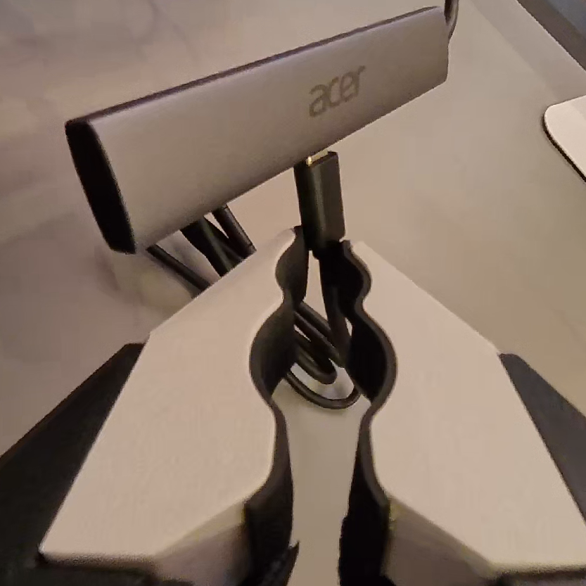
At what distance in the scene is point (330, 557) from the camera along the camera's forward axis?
216 millimetres

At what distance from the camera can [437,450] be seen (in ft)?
0.249

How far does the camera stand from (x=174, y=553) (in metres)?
0.065

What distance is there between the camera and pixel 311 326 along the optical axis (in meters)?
0.247

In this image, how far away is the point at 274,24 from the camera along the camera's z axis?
0.371 meters

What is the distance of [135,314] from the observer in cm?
24.0

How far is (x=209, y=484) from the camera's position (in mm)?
72

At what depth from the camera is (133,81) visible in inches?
12.02
